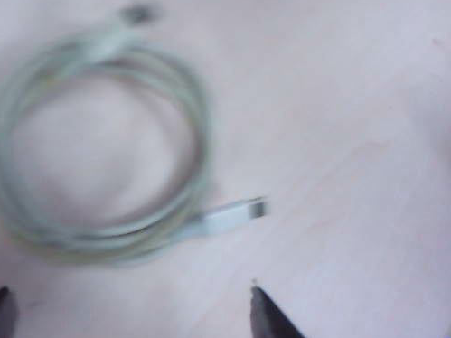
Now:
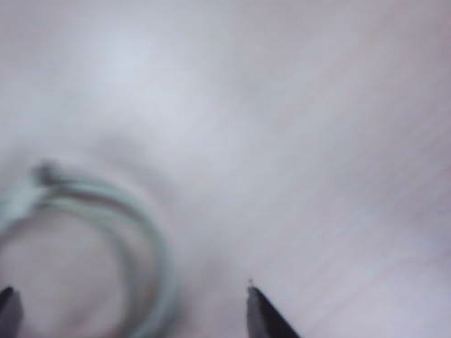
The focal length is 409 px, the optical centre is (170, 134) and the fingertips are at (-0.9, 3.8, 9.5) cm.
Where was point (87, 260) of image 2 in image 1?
[131, 128]
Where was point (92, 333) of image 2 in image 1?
[136, 197]
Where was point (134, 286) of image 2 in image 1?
[176, 153]
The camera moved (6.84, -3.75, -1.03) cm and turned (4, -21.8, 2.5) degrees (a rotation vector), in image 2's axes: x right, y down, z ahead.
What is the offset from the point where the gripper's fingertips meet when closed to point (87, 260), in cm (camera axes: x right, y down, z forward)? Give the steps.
In image 1: (131, 128)
Lens distortion: small
Without the rotation = (131, 128) rotated by (-4, 21.8, -2.5) degrees = (291, 155)
Shift in x = 291 - 87 = 204 px
Pixels from centre = 291 - 170 = 121 px
Depth = (focal length * move right - pixels from centre * move ahead) / shift = (409 * 6.84 - 121 * (-1.03)) / 204 = (2797.56 - (-124.63)) / 204 = 2922.19 / 204 = 14.3 cm
Right of the camera = (x - centre x) * depth / focal length = (87 - 170) * 14.3 / 409 = -2.9 cm
Down from the camera = (y - centre y) * depth / focal length = (260 - 134) * 14.3 / 409 = 4.4 cm
From the fingertips = (right, down, depth) - fingertips = (-2.9, 4.4, 14.3) - (-0.9, 3.8, 9.5) = (-2.0, 0.6, 4.8) cm
If I closed now, would that point be between the fingertips? no
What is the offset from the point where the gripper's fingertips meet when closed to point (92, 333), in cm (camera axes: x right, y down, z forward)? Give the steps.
In image 1: (136, 197)
Lens distortion: small
Without the rotation = (136, 197) rotated by (-4, 21.8, -2.5) degrees = (300, 228)
Shift in x = 300 - 92 = 208 px
Pixels from centre = 300 - 170 = 130 px
Depth = (focal length * move right - pixels from centre * move ahead) / shift = (409 * 6.84 - 130 * (-1.03)) / 208 = (2797.56 - (-133.9)) / 208 = 2931.46 / 208 = 14.1 cm
Right of the camera = (x - centre x) * depth / focal length = (92 - 170) * 14.1 / 409 = -2.7 cm
Down from the camera = (y - centre y) * depth / focal length = (333 - 134) * 14.1 / 409 = 6.9 cm
From the fingertips = (right, down, depth) - fingertips = (-2.7, 6.9, 14.1) - (-0.9, 3.8, 9.5) = (-1.8, 3.1, 4.6) cm
If I closed now, would that point be between the fingertips? no
